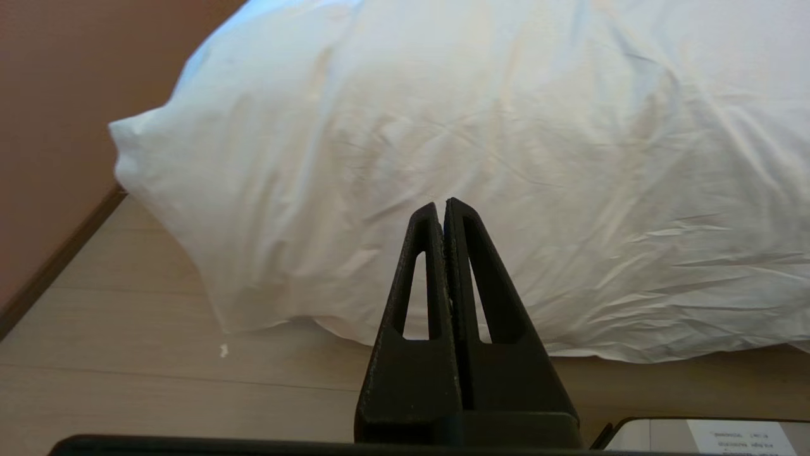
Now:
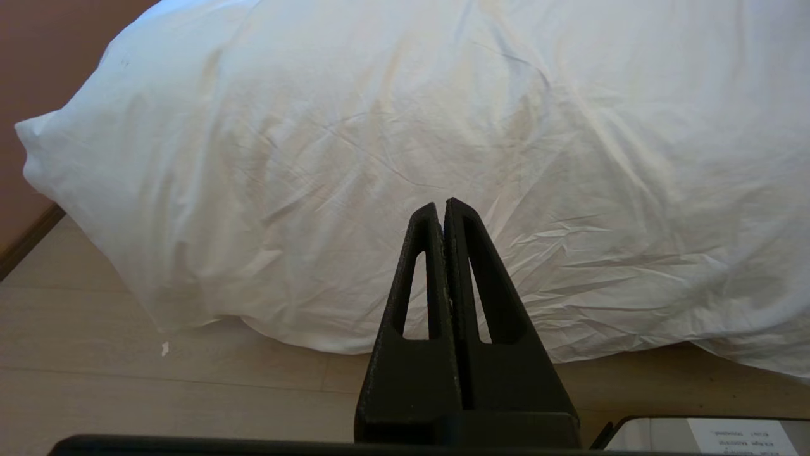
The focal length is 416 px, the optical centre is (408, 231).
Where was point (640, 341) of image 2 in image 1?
[740, 341]
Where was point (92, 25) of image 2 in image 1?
[131, 26]
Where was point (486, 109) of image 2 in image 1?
[610, 107]
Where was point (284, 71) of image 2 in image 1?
[400, 69]
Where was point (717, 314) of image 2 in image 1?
out of view
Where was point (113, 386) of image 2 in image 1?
[174, 387]
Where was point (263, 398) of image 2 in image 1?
[329, 399]
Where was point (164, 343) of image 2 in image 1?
[223, 345]
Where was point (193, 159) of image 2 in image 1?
[302, 157]
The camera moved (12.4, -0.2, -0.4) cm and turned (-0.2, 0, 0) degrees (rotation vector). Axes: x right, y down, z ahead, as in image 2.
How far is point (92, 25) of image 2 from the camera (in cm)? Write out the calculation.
In image 1: (131, 26)
Lens distortion: small
Corrected for the turn = (131, 26) rotated by (0.2, 0, 0) degrees = (131, 24)
Shift in x = 131 − 92 = 39 px
Pixels from centre = 131 − 408 = -277 px
Depth = (focal length × move right − pixels from centre × move ahead) ÷ shift = (416 × 12.4 − (-277) × (-0.4)) ÷ 39 = (5158.4 − 110.8) ÷ 39 = 5047.6 ÷ 39 = 129.4 cm
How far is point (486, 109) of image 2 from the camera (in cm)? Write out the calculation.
In image 1: (610, 107)
Lens distortion: small
Corrected for the turn = (610, 107) rotated by (0.2, 0, 0) degrees = (610, 105)
Shift in x = 610 − 486 = 124 px
Pixels from centre = 610 − 408 = 202 px
Depth = (focal length × move right − pixels from centre × move ahead) ÷ shift = (416 × 12.4 − 202 × (-0.4)) ÷ 124 = (5158.4 − (-80.8)) ÷ 124 = 5239.2 ÷ 124 = 42.3 cm
